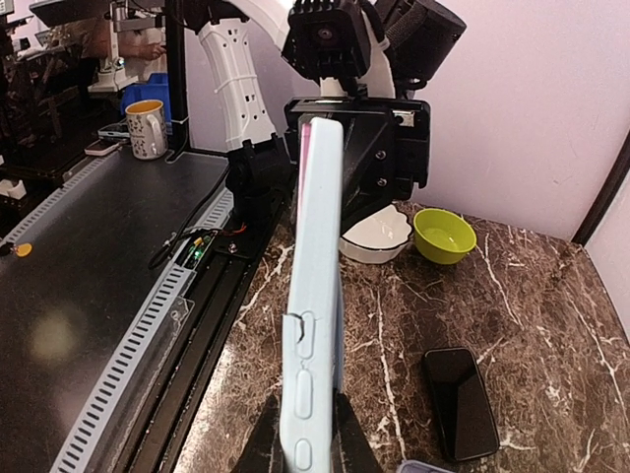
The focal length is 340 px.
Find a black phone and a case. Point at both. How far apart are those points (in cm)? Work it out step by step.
Black phone: pixel (460, 402), depth ~ 33.9 cm
Case: pixel (313, 297), depth ~ 8.2 cm
Gap in the image plane ~ 25.7 cm
Depth gap = 33.9 - 8.2 = 25.7 cm
Straight-line distance = sqrt(gap in the image plane**2 + depth gap**2) = sqrt(25.7**2 + 25.7**2) = 36.3 cm
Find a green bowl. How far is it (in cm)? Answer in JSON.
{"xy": [444, 236], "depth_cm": 56.4}
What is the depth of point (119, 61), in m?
1.02
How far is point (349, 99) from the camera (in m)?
0.21
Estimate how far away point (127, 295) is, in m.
0.42
